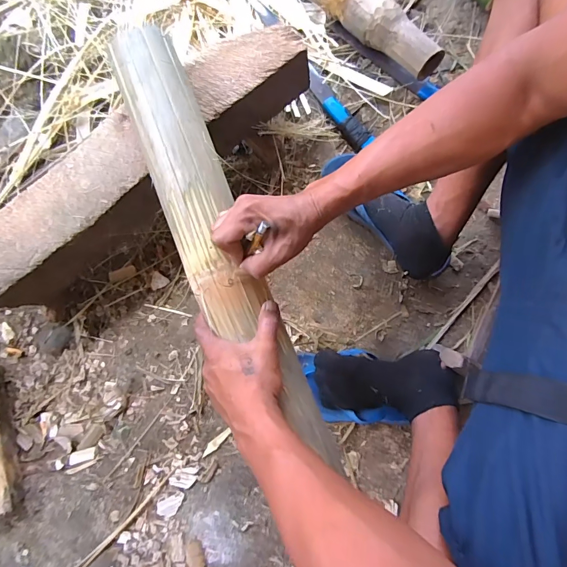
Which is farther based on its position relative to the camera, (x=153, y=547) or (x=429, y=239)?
(x=153, y=547)

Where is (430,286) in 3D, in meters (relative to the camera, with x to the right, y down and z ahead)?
(0.268, 0.002, 0.651)

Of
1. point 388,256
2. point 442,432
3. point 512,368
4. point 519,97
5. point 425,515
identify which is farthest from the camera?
point 388,256

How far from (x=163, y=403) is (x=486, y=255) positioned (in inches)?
24.80

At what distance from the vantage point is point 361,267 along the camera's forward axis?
0.643 m

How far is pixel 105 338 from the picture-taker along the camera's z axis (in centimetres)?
66.9

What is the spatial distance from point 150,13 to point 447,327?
802 millimetres

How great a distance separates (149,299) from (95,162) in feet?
0.817

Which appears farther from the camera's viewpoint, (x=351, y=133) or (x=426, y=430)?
(x=351, y=133)

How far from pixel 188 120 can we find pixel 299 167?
25.9cm

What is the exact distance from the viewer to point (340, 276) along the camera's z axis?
645 millimetres

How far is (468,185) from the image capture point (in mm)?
473

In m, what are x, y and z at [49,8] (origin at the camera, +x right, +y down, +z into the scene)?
(-0.427, -0.508, 0.648)

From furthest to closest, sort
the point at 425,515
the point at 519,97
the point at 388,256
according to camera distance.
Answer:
the point at 388,256, the point at 425,515, the point at 519,97

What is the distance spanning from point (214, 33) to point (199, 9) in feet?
0.160

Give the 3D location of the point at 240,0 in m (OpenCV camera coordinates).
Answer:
(-0.083, -0.561, 0.674)

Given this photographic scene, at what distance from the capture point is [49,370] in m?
0.680

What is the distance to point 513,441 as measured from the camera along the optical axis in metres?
0.316

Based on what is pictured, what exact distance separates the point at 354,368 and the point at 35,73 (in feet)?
2.500

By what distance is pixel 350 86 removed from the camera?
661 millimetres

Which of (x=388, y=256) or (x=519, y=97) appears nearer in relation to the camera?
(x=519, y=97)

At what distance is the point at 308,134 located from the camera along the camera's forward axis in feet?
2.051

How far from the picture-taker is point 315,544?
256mm
